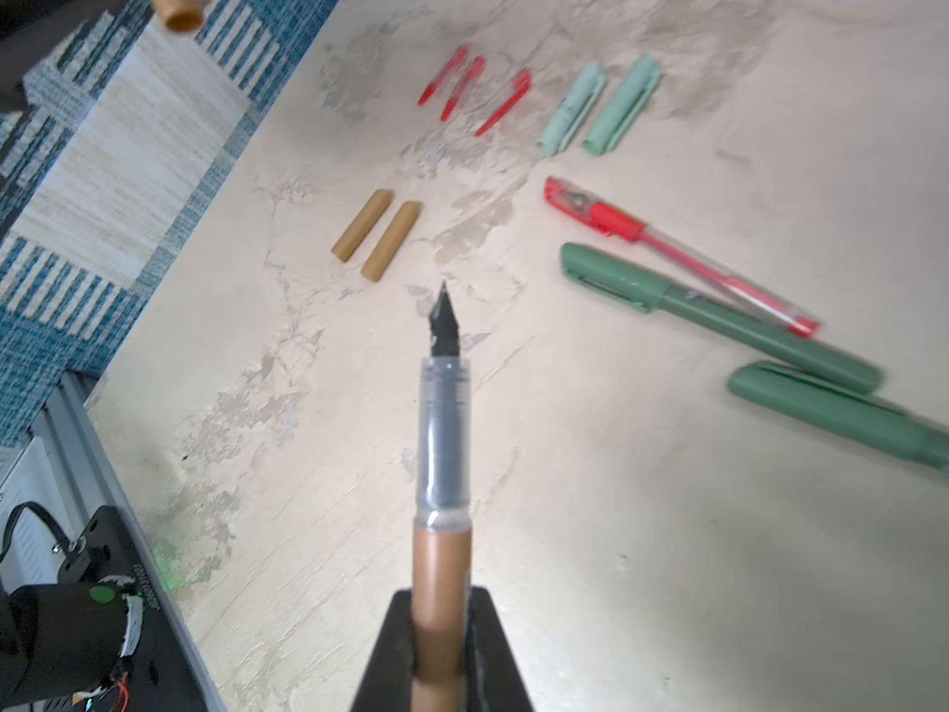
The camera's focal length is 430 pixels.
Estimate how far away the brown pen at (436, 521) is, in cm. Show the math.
True size ~ 1.1 cm
Endpoints: (414, 521), (471, 523)
Size in the image = sqrt((471 - 414)**2 + (523 - 521)**2) = 57 px
Distance = focal length * true size / size in the image = 430 * 1.1 / 57 = 8.3 cm
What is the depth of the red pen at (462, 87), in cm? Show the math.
True size ~ 5.6 cm
Endpoints: (440, 120), (483, 57)
Size in the image = sqrt((483 - 440)**2 + (120 - 57)**2) = 76 px
Distance = focal length * true size / size in the image = 430 * 5.6 / 76 = 31.7 cm
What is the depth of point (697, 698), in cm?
15.9
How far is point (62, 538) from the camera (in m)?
0.360
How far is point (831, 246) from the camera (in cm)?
18.3
